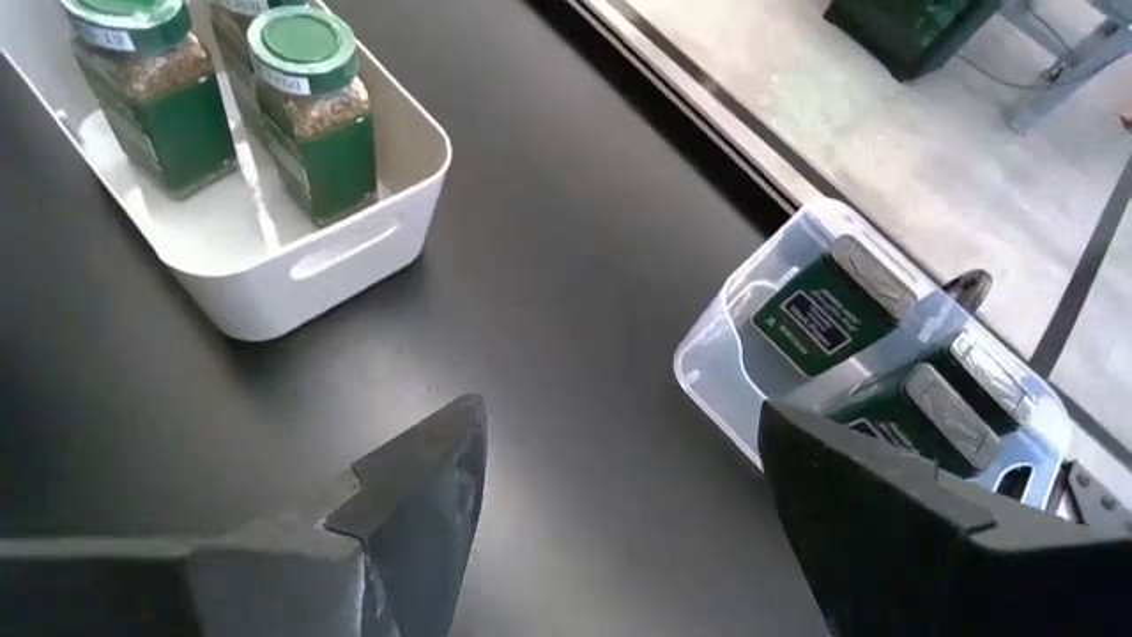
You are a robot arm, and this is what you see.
**Determine whether the dark green spice tin at (842, 303) is narrower than 10 centimetres.
A. No
B. Yes**
B

**How long is the dark green spice tin at (842, 303) in actual size?
A. 4.3 centimetres
B. 8.4 centimetres
C. 1.1 centimetres
D. 2.2 centimetres**
B

**what depth is the dark green spice tin at (842, 303) at
A. 33.1 centimetres
B. 65.4 centimetres**
A

